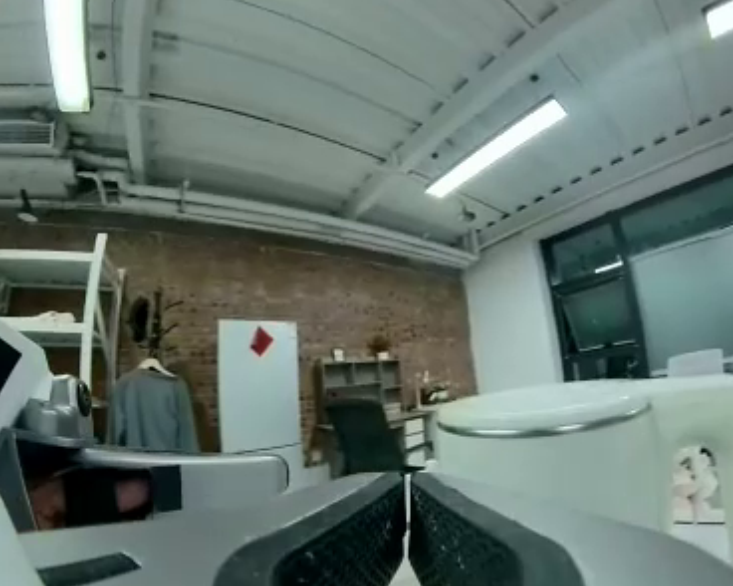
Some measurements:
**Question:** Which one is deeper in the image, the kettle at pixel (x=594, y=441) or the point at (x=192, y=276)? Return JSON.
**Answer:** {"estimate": "point at (x=192, y=276)"}

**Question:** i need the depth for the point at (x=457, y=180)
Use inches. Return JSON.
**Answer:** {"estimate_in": 87.1}

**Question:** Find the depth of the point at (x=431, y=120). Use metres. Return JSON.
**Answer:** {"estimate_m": 2.029}

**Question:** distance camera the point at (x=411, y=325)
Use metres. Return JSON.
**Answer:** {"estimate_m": 3.359}

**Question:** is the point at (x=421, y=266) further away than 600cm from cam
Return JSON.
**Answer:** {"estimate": false}

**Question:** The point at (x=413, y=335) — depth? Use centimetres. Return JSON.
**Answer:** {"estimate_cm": 333.4}

